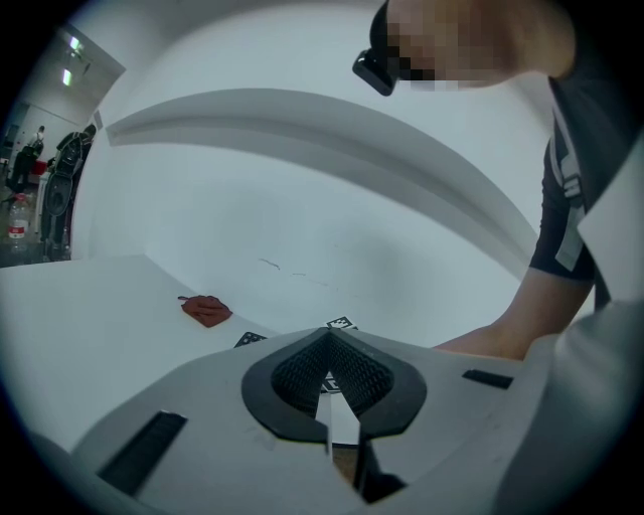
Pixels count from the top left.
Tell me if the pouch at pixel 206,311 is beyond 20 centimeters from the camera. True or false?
true
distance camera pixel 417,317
approx. 46.4 centimeters
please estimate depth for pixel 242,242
approx. 47.1 centimeters
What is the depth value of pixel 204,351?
approx. 30.4 centimeters
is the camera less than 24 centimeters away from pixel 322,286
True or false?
false
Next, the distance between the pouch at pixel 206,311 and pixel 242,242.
approx. 25.7 centimeters
